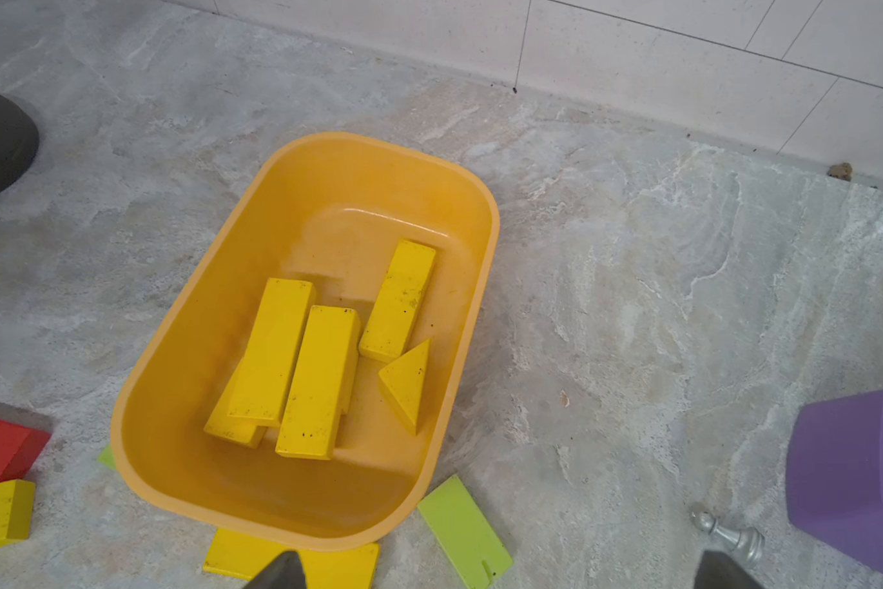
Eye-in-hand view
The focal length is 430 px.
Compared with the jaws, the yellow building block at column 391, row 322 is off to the left.
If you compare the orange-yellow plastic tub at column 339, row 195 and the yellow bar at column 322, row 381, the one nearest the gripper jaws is the yellow bar.
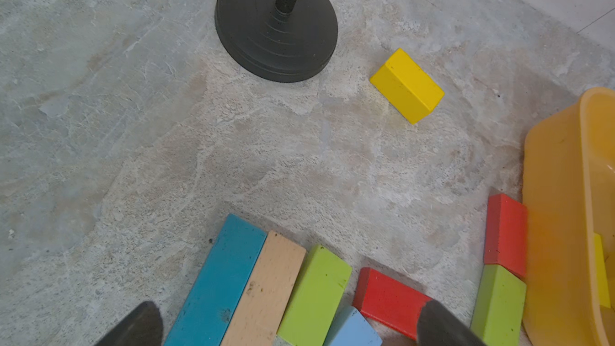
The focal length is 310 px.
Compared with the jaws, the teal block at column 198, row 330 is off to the left.
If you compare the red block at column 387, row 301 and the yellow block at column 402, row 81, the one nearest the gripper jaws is the red block.
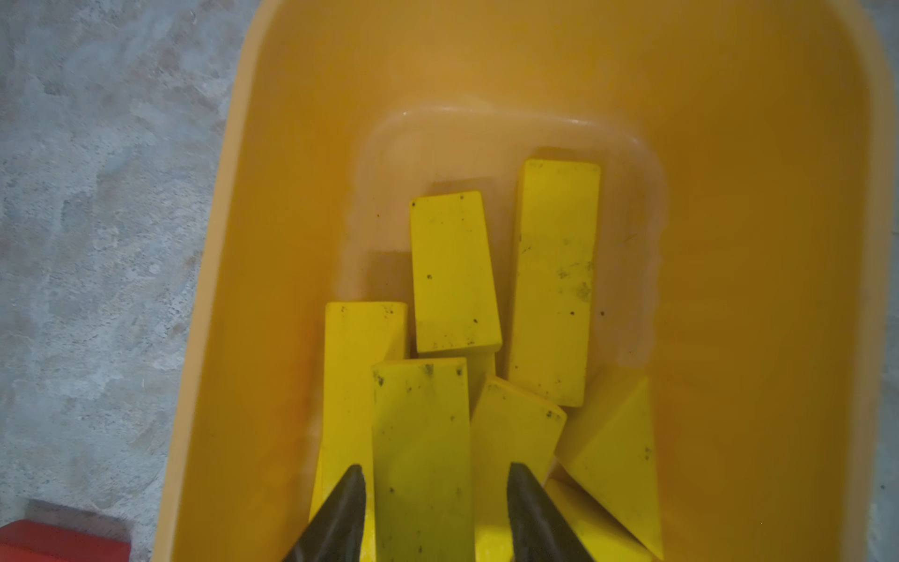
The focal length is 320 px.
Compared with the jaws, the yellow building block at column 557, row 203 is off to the right.
